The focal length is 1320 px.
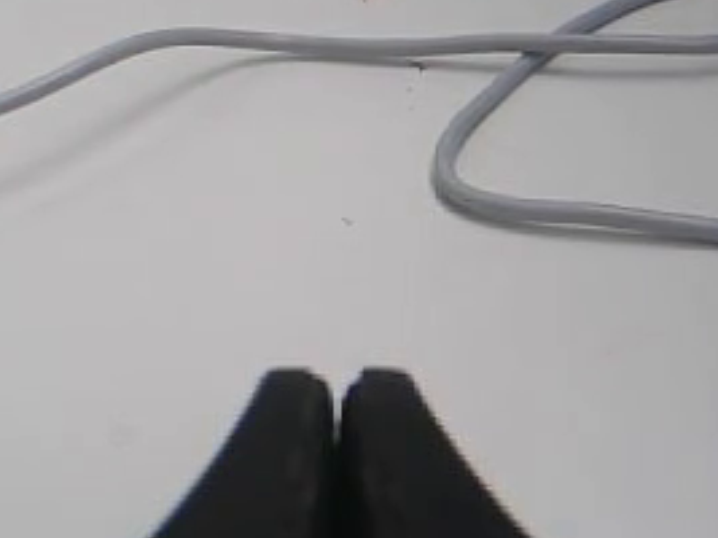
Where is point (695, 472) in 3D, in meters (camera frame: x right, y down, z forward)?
(0.083, 0.050, 0.339)

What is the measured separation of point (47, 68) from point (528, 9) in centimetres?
19.2

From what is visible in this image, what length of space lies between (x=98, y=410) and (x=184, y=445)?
29mm

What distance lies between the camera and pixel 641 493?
33.5 cm

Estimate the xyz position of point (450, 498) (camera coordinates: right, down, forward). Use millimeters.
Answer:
(6, 16, 93)

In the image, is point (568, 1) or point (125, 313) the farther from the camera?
point (568, 1)

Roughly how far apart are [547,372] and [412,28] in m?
0.20

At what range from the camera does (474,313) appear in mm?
388

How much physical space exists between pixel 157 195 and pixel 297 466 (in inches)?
13.91

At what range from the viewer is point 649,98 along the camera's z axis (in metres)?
0.47

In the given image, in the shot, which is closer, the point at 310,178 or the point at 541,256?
the point at 541,256

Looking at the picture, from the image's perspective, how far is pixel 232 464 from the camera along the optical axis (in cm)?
9.8

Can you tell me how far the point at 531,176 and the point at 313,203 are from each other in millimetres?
72

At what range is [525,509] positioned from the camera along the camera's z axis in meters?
0.33

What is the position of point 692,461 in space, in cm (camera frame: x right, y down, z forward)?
(8.3, 4.8, 34.1)

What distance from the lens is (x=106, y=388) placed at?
0.37 meters

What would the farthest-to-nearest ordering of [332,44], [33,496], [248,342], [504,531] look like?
1. [332,44]
2. [248,342]
3. [33,496]
4. [504,531]

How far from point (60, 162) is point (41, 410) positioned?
0.12m

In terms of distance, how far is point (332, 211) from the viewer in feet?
1.41

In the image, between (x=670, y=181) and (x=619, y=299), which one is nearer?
(x=619, y=299)

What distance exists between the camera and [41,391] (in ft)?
1.23

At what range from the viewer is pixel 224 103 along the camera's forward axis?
48.4 cm

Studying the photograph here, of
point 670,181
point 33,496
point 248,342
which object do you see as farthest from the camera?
point 670,181
